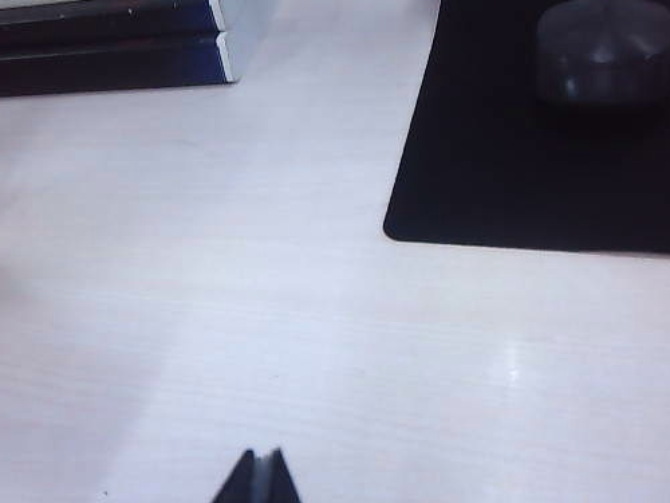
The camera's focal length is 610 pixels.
Could you figure out which of the spot at pixel (x=399, y=98) and the spot at pixel (x=442, y=326) is farther away? spot at pixel (x=399, y=98)
the spot at pixel (x=220, y=482) or the spot at pixel (x=489, y=185) nearer to camera spot at pixel (x=220, y=482)
Of the spot at pixel (x=69, y=79) and the spot at pixel (x=241, y=370), which lies nearer to the camera? spot at pixel (x=241, y=370)
Give me the depth of the spot at pixel (x=444, y=183). [inches] Number only. 10.9
